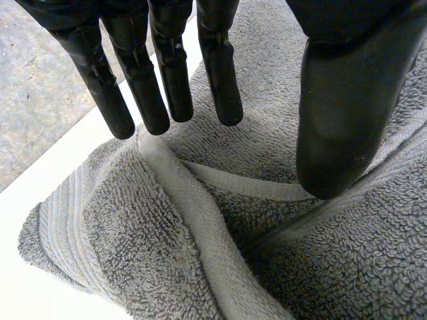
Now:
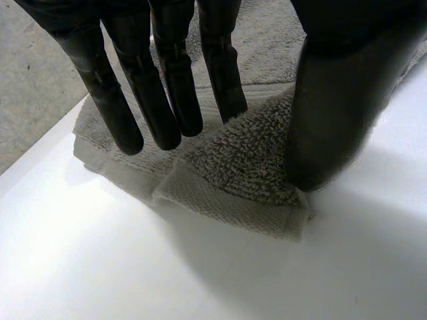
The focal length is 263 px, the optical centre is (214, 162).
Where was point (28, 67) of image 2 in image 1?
[27, 96]
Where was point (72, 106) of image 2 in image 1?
[66, 130]
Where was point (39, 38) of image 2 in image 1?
[38, 71]
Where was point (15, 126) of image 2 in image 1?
[13, 149]
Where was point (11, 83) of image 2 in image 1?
[11, 111]
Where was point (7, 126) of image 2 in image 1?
[6, 150]
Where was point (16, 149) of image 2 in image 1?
[13, 171]
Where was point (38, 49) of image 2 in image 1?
[37, 80]
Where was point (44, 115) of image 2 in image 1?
[40, 139]
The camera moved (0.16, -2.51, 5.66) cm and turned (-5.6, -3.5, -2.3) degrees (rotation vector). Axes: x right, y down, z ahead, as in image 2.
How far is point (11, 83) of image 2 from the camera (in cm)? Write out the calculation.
In image 1: (11, 111)
Lens distortion: small
Without the rotation = (11, 111) rotated by (5.6, 3.5, 2.3) degrees = (34, 79)
Shift in x = 34 - 11 = 23 px
Pixels from centre = 34 - 214 = -180 px
Depth = (focal length * move right - pixels from centre * move ahead) / shift = (263 * 0.16 - (-180) * 5.66) / 23 = (42.08 - (-1018.8)) / 23 = 1060.88 / 23 = 46.1 cm
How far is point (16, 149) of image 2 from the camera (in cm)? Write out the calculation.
In image 1: (13, 171)
Lens distortion: small
Without the rotation = (13, 171) rotated by (5.6, 3.5, 2.3) degrees = (37, 138)
Shift in x = 37 - 16 = 21 px
Pixels from centre = 37 - 214 = -177 px
Depth = (focal length * move right - pixels from centre * move ahead) / shift = (263 * 0.16 - (-177) * 5.66) / 21 = (42.08 - (-1001.82)) / 21 = 1043.9 / 21 = 49.7 cm
